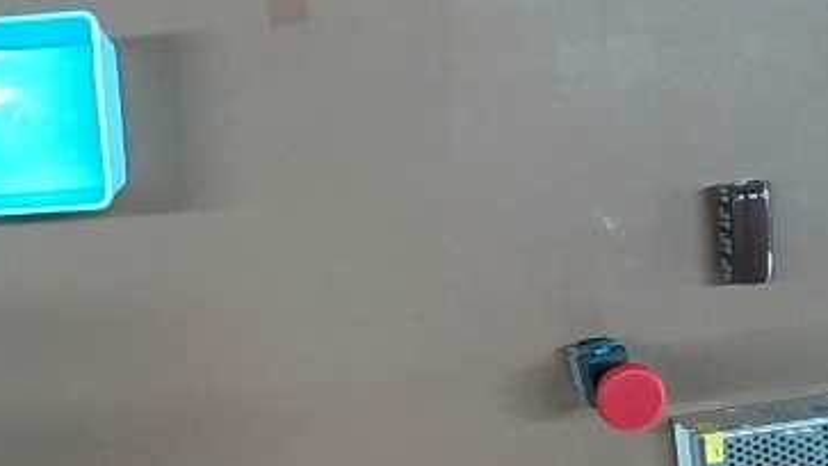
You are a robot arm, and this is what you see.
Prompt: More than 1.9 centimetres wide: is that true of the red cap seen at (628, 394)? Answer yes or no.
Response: Yes

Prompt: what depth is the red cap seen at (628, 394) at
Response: 491 millimetres

